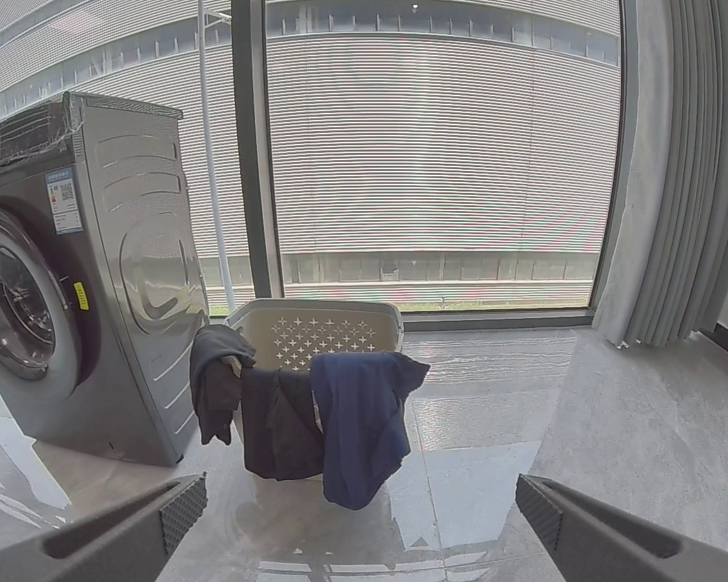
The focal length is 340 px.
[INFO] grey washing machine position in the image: (68, 265)
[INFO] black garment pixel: (268, 417)
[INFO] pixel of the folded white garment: not in this picture
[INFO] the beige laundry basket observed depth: 818 mm
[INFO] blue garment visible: yes
